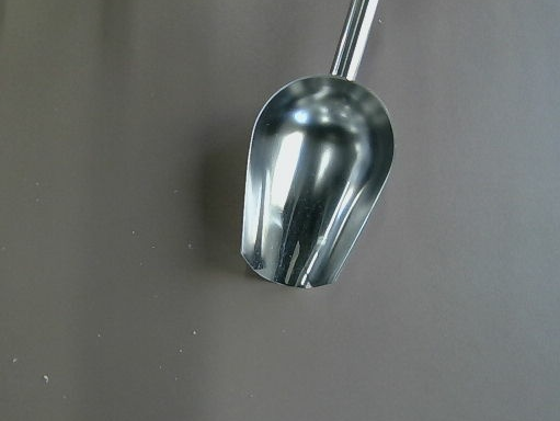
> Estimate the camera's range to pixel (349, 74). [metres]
0.344 metres
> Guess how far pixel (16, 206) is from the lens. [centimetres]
37.7 centimetres
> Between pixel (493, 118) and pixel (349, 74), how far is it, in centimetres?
12.4 centimetres
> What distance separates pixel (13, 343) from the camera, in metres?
0.363 metres
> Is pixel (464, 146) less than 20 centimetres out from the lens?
no
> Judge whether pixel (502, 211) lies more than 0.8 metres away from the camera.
no
